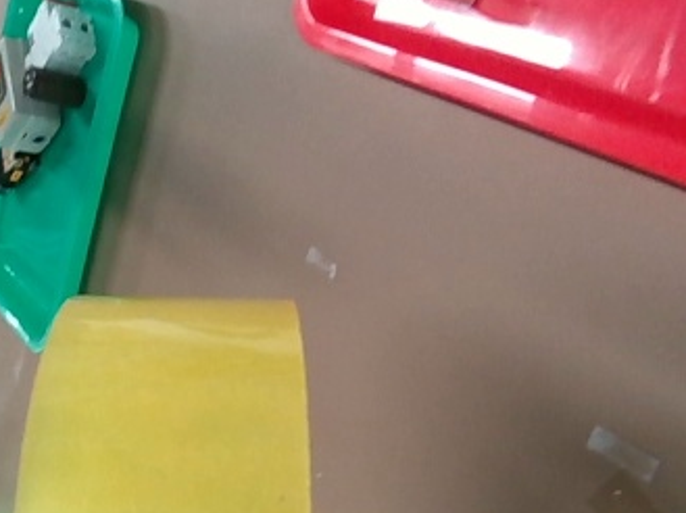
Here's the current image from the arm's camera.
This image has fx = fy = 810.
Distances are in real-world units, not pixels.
Question: Give an estimate of the distance between the point at 192,128 and the point at 92,236. Answer in a sentence.
Answer: From the point at 192,128 to the point at 92,236 it is 0.172 m.

Question: The point at 453,132 and the point at 1,117: distance? Answer in a sentence.
Answer: Going straight from the point at 453,132 to the point at 1,117 covers 0.513 m.

Question: Compute the norm of the vector from the point at 484,386 to the point at 659,445. Answer in a sentence.
Answer: The point at 484,386 and the point at 659,445 are 0.089 m apart.

Question: between the point at 659,445 and the point at 92,236 which is further from camera
Answer in a sentence.
Answer: Of the point at 659,445 and the point at 92,236, the more remote from the camera is the point at 92,236.

Question: farther from camera: the point at 484,386 or the point at 192,128? Answer in a sentence.
Answer: Of the point at 484,386 and the point at 192,128, the one sitting further away is the point at 192,128.

Question: Determine whether the point at 655,351 is located at a distance greater than 0.2 m from the camera. Write 1 for yes and 0 for no.
Answer: 1

